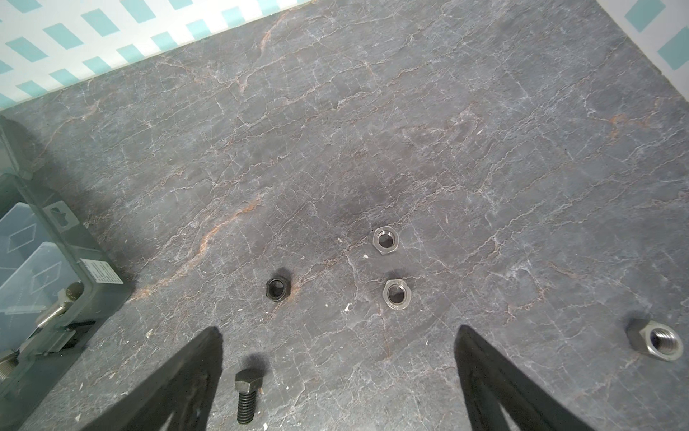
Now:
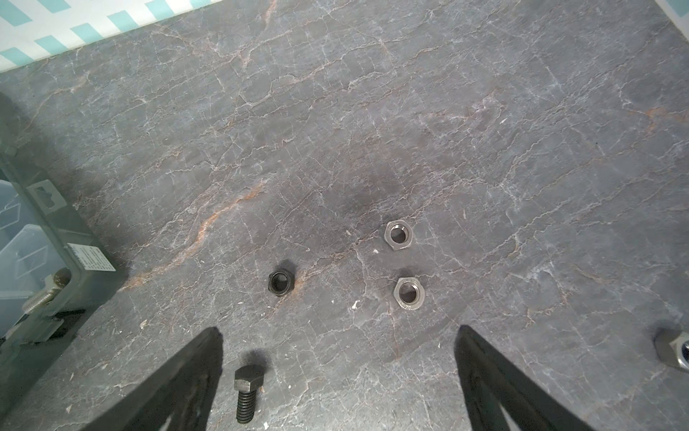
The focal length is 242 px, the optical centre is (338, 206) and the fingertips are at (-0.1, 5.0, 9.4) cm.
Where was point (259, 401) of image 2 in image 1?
[258, 403]
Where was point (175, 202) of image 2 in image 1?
[179, 217]
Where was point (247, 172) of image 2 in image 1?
[245, 187]
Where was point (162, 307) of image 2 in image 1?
[166, 317]
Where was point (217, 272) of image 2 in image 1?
[218, 281]
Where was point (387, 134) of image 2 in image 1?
[374, 148]
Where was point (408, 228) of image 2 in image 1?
[394, 234]
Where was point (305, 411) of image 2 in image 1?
[302, 411]
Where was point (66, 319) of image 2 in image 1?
[78, 330]
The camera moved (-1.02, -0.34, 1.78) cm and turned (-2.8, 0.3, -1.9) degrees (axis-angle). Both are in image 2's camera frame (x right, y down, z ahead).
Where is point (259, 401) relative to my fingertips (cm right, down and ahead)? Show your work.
In image 1: (258, 403)
Lens distortion: small
Corrected for the turn = (258, 403) rotated by (2.8, -0.3, 1.9) degrees = (254, 382)
Shift in y = 382 - 401 = -19 px
Pixels from centre = 382 - 206 = 176 px
Depth = (focal length · move down - pixels from centre · move ahead) / shift = (242 · (-0.34) - 176 · 1.78) / (-19) = (-82.28 - 313.28) / (-19) = -395.56 / (-19) = 20.8 cm
Right of the camera ≈ -6.8 cm
Down from the camera ≈ 15.8 cm
Offset = (right, down, depth) - fingertips = (-6.8, 15.8, 20.8) - (-0.1, 5.0, 9.4) = (-6.7, 10.8, 11.4) cm
Between the fingers? no
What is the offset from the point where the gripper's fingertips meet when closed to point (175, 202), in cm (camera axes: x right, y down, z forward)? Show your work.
In image 1: (179, 217)
Lens distortion: small
Corrected for the turn = (179, 217) rotated by (2.8, -0.3, 1.9) degrees = (177, 200)
Shift in x = 177 - 175 = 2 px, too small to triangulate
Depth by eye ≈ 25.9 cm
Right of the camera = (x - centre x) · depth / focal length = (175 - 338) · 25.9 / 242 = -17.4 cm
Down from the camera = (y - centre y) · depth / focal length = (202 - 206) · 25.9 / 242 = -0.4 cm
Offset = (right, down, depth) - fingertips = (-17.4, -0.4, 25.9) - (-0.1, 5.0, 9.4) = (-17.3, -5.4, 16.5) cm
Between the fingers? no
